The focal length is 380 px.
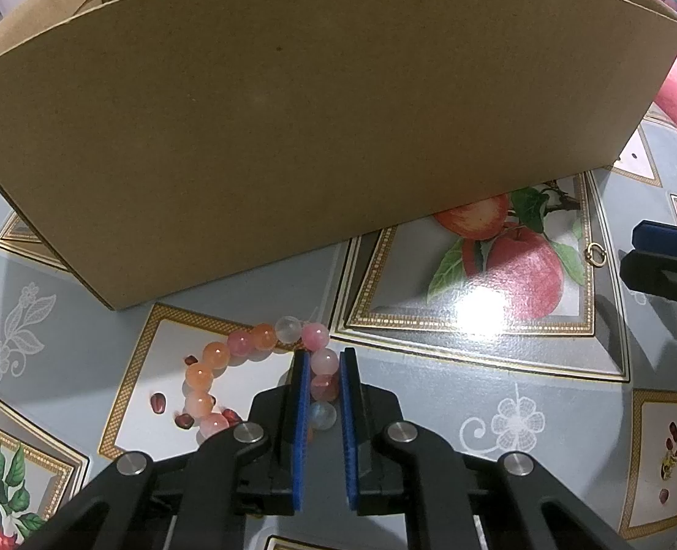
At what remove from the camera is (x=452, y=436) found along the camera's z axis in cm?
11.8

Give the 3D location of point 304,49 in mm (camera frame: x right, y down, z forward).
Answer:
(-7, -52, 75)

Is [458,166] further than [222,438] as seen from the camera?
Yes

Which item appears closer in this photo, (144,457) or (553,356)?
(144,457)

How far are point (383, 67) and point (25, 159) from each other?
9.6cm

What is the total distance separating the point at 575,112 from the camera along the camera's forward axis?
0.13 metres

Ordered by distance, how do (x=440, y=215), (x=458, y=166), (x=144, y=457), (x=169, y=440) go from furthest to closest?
(x=440, y=215) → (x=458, y=166) → (x=169, y=440) → (x=144, y=457)

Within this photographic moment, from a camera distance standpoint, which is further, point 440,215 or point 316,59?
point 440,215

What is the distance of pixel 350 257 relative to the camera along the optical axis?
0.15m

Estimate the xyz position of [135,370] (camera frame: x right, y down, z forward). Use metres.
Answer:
(-0.079, 0.038, 0.128)

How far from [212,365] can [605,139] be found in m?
0.22

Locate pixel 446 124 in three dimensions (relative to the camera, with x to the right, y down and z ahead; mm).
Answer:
(36, -49, 114)

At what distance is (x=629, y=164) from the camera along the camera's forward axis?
0.19 meters

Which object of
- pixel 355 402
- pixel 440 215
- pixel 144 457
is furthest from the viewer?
pixel 440 215

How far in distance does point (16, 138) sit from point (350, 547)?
15.1 centimetres

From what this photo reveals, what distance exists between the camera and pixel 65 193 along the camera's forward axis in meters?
0.08

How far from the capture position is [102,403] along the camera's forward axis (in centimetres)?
12.0

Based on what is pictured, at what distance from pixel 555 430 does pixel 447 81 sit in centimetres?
12.8

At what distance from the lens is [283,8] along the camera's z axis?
64mm

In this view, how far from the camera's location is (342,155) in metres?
0.11

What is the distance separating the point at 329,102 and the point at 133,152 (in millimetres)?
53

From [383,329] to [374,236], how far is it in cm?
4.2

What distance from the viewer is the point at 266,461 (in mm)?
73
